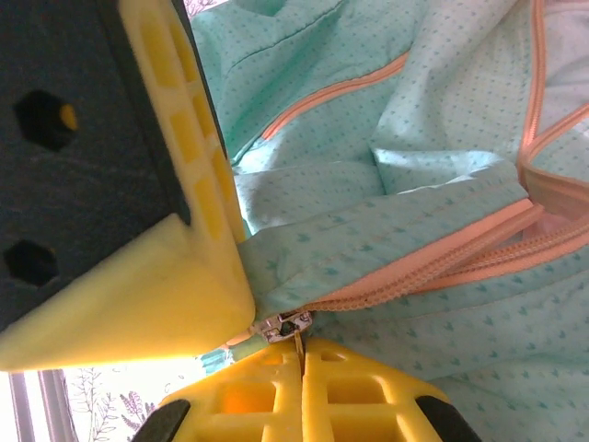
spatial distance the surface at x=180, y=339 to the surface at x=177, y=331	4 mm.
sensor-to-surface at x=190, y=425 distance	56 mm.
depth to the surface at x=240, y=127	214 mm.
